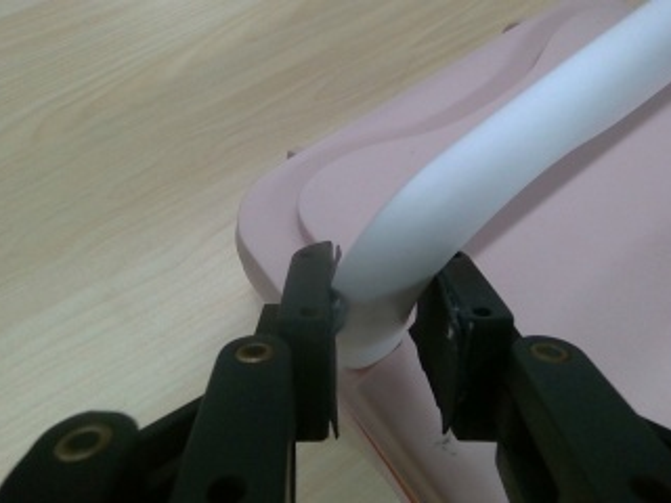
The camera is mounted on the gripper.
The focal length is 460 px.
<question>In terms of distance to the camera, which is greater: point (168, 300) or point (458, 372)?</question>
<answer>point (168, 300)</answer>
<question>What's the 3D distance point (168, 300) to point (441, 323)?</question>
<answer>25 cm</answer>
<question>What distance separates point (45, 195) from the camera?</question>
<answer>30 cm</answer>
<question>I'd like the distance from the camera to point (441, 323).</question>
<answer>9 cm</answer>
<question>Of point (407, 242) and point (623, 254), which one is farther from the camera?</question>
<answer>point (623, 254)</answer>
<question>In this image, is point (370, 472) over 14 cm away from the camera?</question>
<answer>yes</answer>
